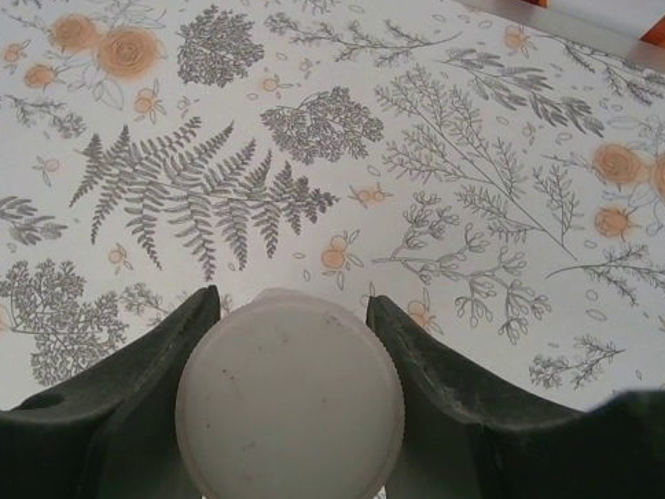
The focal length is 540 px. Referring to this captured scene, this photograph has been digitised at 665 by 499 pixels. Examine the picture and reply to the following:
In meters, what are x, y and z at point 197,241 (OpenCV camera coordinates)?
(-0.079, -0.005, 0.310)

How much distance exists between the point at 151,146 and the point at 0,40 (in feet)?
0.440

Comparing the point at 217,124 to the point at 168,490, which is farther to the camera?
the point at 217,124

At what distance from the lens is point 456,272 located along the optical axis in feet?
1.030

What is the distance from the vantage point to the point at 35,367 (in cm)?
28.4

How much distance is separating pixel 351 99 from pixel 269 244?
10.8 cm

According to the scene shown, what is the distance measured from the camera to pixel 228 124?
33.3 cm

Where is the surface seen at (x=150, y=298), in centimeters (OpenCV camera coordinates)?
(-10.2, 2.8, 29.9)

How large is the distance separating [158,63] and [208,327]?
273mm

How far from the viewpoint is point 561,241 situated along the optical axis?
1.061 feet

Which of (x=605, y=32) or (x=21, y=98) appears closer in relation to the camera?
(x=21, y=98)

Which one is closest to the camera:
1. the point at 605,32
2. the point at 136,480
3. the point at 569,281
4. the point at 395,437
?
the point at 136,480

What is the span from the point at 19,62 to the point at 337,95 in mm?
209

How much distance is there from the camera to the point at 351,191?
1.065ft

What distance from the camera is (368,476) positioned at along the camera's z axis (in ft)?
0.308

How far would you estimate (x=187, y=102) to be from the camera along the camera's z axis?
336mm

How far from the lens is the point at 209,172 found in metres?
0.323
